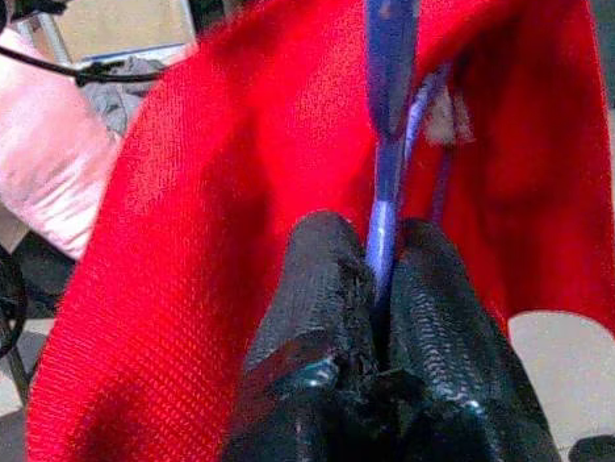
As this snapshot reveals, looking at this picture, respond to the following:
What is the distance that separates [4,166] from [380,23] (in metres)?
0.833

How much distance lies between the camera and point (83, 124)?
85.0 cm

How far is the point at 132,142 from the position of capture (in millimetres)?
128

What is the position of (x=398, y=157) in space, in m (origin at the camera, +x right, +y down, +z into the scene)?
(0.014, -0.011, 0.079)

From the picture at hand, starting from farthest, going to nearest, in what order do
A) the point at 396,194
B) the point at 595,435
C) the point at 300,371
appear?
1. the point at 595,435
2. the point at 396,194
3. the point at 300,371

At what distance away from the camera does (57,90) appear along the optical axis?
82.1cm

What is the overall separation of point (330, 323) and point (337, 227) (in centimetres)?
2.3

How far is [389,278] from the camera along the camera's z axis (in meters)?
0.080

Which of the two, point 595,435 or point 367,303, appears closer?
point 367,303

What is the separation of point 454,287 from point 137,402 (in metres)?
0.059

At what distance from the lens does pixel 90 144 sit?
859 millimetres

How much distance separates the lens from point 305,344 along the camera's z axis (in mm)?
62

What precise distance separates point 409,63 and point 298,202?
5.5 cm

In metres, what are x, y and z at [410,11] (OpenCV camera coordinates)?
(0.014, -0.029, 0.069)

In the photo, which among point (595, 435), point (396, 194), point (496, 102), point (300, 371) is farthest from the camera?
point (595, 435)

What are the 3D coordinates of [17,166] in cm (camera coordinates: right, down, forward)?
(-42.2, -9.5, 78.0)

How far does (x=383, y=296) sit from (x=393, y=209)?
14 mm

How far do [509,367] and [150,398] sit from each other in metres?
0.062

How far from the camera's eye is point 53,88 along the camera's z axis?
0.815m

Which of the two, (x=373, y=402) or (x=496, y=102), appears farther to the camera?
(x=496, y=102)

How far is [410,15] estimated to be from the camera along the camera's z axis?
0.227 ft

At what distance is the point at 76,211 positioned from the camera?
0.853 metres
